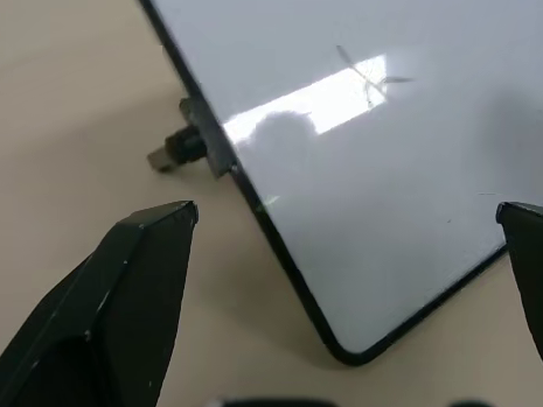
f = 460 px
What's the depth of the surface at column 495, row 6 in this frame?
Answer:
around 23.3 cm
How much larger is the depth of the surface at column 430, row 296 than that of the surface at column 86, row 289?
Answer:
around 13.2 cm
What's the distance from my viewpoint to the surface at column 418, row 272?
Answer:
around 19.9 cm
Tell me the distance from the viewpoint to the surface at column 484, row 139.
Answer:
around 22.0 cm
